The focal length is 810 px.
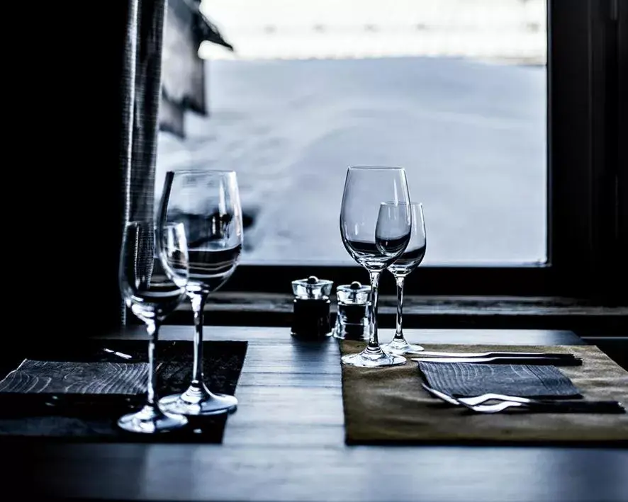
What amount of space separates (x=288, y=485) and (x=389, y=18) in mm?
1560

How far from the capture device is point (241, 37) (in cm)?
204

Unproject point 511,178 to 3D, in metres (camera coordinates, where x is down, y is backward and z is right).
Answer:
(-0.18, -2.03, 0.50)

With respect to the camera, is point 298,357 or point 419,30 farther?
point 419,30

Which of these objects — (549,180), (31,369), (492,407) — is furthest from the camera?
(549,180)

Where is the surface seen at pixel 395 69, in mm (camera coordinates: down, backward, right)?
(-457, -2041, 206)

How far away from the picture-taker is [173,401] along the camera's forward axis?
886 millimetres

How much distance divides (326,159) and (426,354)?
1018mm

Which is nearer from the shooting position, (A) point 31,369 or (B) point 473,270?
(A) point 31,369

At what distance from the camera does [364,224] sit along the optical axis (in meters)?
1.08

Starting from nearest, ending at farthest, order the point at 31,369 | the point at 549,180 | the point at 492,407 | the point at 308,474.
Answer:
1. the point at 308,474
2. the point at 492,407
3. the point at 31,369
4. the point at 549,180

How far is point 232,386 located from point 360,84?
4.09 feet

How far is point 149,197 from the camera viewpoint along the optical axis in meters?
1.77

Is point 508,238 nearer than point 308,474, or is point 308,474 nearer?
point 308,474

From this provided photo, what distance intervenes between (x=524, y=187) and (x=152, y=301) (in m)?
1.41

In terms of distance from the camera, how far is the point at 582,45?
1.91 m

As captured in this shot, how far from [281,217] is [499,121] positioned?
0.60 metres

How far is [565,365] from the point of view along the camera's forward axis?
3.53 feet

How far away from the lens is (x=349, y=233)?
3.56 feet

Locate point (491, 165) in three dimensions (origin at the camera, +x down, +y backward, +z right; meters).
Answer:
(-0.22, -2.04, 0.45)

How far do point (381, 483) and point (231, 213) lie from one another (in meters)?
0.35

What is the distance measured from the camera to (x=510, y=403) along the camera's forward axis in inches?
34.4

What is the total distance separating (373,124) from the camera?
6.75 ft
